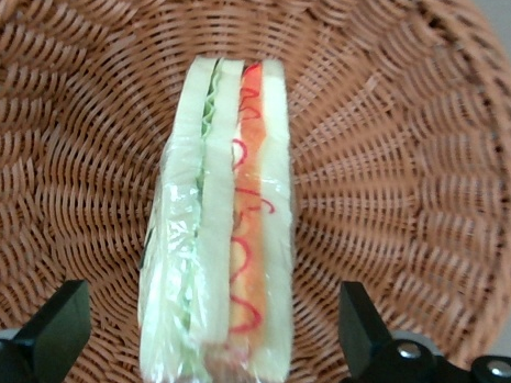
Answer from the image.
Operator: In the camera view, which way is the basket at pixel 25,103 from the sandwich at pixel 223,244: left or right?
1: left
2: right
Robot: 1
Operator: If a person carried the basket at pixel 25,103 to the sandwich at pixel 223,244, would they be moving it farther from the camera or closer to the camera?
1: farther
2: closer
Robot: 2
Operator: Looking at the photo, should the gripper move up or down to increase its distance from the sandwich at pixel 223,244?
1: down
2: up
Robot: 1
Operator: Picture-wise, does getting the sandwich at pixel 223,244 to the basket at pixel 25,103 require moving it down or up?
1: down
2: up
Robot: 2
